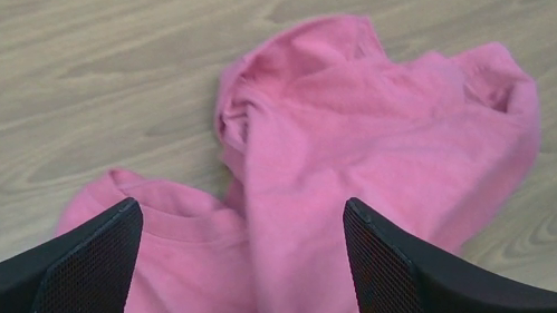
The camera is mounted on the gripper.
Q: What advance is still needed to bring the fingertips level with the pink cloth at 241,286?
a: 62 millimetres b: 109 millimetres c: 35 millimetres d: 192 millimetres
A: c
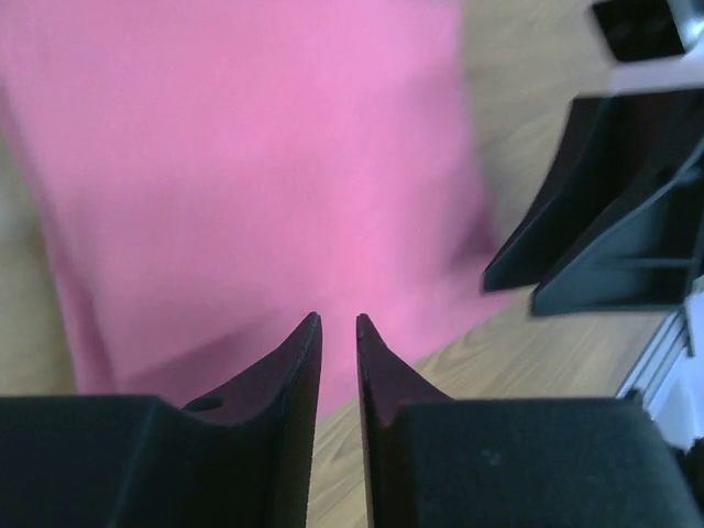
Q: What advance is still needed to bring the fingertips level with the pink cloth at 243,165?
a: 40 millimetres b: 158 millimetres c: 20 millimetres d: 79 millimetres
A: d
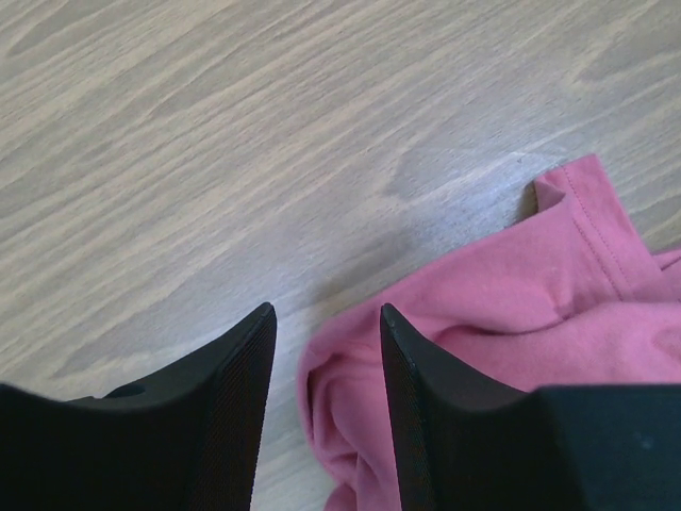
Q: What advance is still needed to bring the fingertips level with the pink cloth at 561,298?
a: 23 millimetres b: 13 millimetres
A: b
